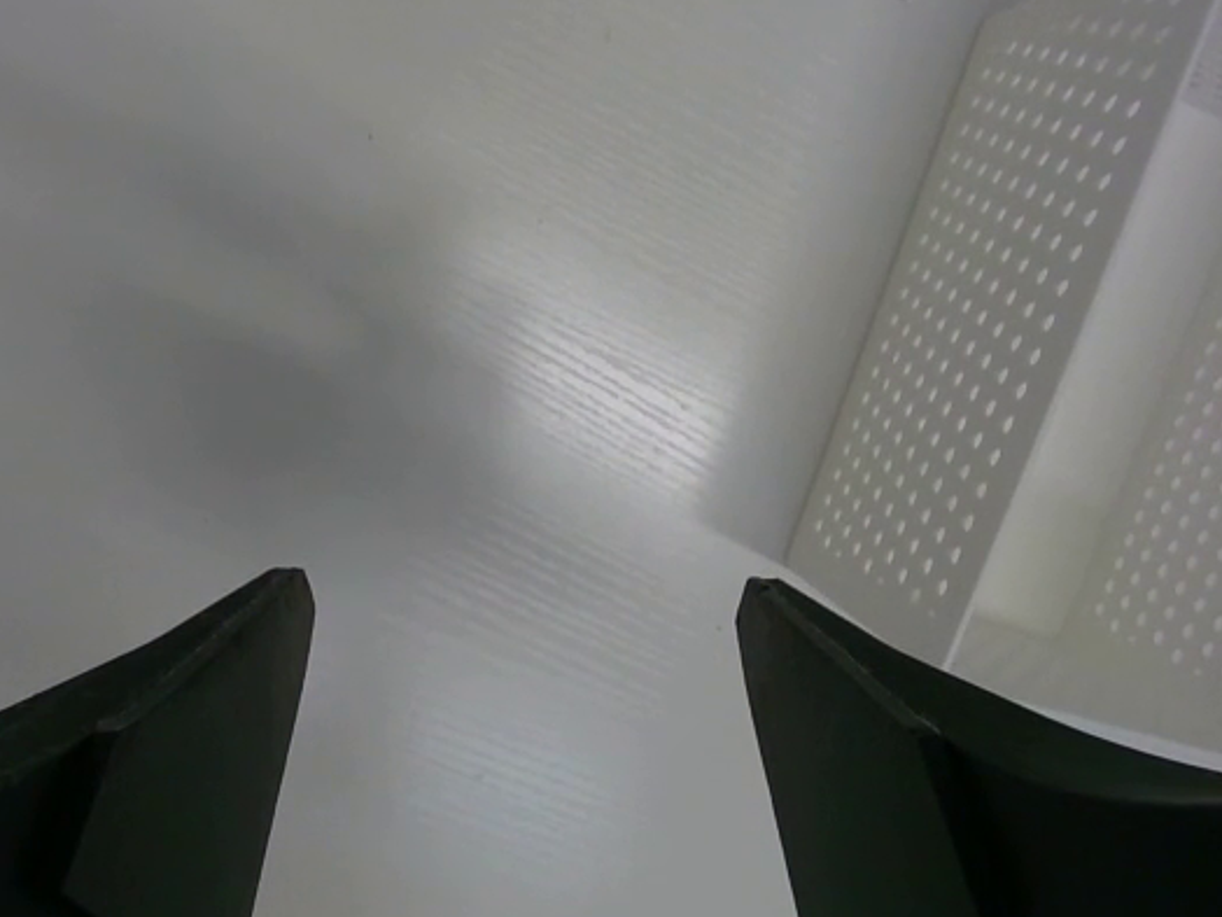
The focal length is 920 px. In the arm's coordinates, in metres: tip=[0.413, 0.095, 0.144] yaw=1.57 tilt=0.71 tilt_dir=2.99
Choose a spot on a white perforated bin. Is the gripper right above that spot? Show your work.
White perforated bin: at (980, 521)
Spot straight below the gripper: (459, 460)
Gap right in the image: about 0.129 m
Gap up in the image: about -0.007 m
Image right, in the arm's axes = (cos(yaw), sin(yaw)) = (cos(1.57), sin(1.57)) = (0.001, 1.000)
Image up, in the arm's axes = (-sin(yaw), cos(yaw)) = (-1.000, 0.001)
Move = gap right * image right + gap up * image up = 0.129 * (0.001, 1.000) + (-0.007) * (-1.000, 0.001) = (0.007, 0.129) m
New position = tip + move = (0.413, 0.095) + (0.007, 0.129) = (0.420, 0.224) m
Length of the move = sqrt(0.007^2 + 0.129^2) = 0.129 m
Lined up (within 0.02 m)? 0.129 >= 0.02, so no
